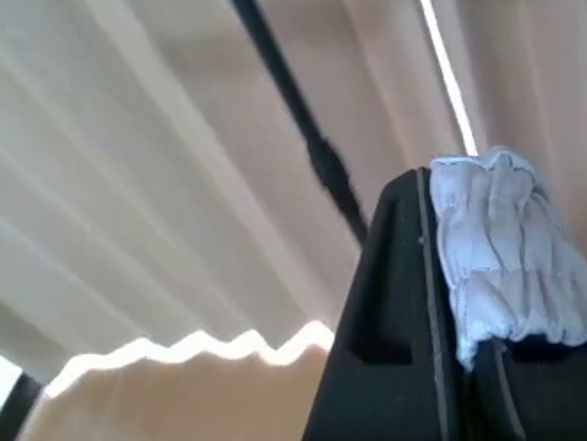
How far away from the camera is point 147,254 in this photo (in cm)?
131.3

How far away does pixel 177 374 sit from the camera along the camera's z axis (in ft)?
5.141

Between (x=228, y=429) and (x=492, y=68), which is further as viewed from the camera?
(x=228, y=429)

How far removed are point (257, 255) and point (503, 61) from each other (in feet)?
2.175

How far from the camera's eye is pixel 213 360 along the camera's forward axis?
1545mm

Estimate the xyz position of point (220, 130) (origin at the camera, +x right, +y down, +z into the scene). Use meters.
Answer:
(-0.120, -0.154, 1.011)

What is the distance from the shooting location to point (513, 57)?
0.799m

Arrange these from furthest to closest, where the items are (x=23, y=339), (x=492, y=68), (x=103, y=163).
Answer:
(x=23, y=339)
(x=103, y=163)
(x=492, y=68)

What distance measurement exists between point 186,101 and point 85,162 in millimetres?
262

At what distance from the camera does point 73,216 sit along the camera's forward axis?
4.110ft

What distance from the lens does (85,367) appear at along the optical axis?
5.707ft

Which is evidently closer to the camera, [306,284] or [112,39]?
[112,39]

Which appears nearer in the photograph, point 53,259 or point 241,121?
point 241,121

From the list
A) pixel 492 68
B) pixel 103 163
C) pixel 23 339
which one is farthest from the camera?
pixel 23 339

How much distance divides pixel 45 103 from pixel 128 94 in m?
0.145

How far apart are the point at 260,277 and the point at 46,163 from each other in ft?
1.547

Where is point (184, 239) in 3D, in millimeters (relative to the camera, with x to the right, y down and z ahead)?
(-219, 40, 1253)

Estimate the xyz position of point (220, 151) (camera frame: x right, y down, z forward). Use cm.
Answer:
(-12.4, -12.2, 104.7)

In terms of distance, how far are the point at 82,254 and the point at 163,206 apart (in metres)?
0.285

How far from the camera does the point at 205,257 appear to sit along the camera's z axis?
1283 mm

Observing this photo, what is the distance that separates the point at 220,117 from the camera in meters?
0.987

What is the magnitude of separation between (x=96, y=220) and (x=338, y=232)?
49.8 centimetres

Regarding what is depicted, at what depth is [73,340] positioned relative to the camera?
5.476 ft
